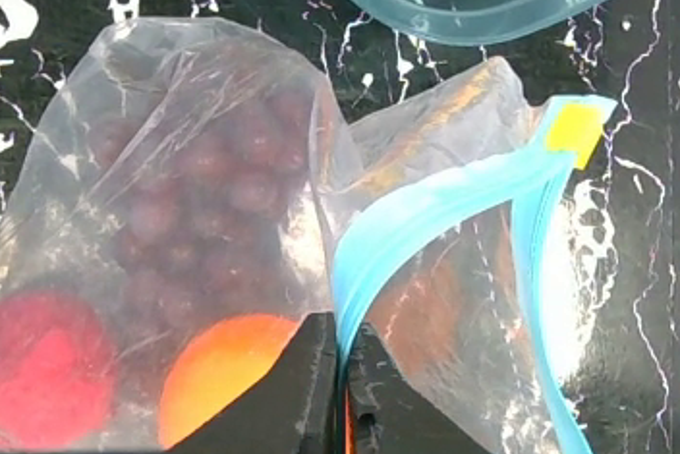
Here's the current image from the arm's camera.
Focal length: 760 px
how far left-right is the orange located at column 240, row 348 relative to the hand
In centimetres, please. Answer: 4.1 to the left
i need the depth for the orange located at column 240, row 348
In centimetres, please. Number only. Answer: 28.7
